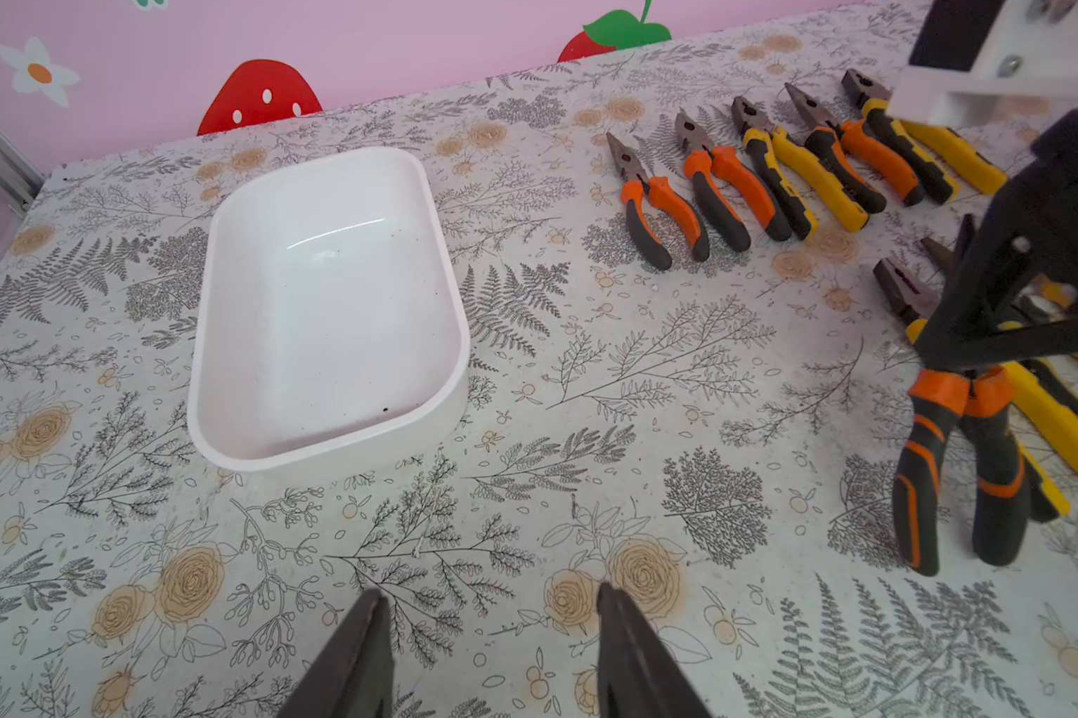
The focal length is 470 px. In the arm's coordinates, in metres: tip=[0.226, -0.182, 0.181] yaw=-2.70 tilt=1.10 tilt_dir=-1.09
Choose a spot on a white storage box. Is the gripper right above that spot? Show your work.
White storage box: at (323, 192)
Where the gripper would land: (534, 662)
Offset right in the image ~ -0.161 m
Offset up in the image ~ 0.304 m
Image right, in the arm's axes = (cos(yaw), sin(yaw)) = (cos(-2.70), sin(-2.70)) = (-0.904, -0.427)
Image up, in the arm's axes = (-sin(yaw), cos(yaw)) = (0.427, -0.904)
Move = offset right * image right + offset up * image up = -0.161 * (-0.904, -0.427) + 0.304 * (0.427, -0.904) = (0.275, -0.206) m
Goal = tip + move = (0.226, -0.182) + (0.275, -0.206) = (0.501, -0.388) m
Distance to move = sqrt(0.275**2 + (-0.206)**2) = 0.344 m
Lined up (within 0.02 m)? 0.344 >= 0.02, so no
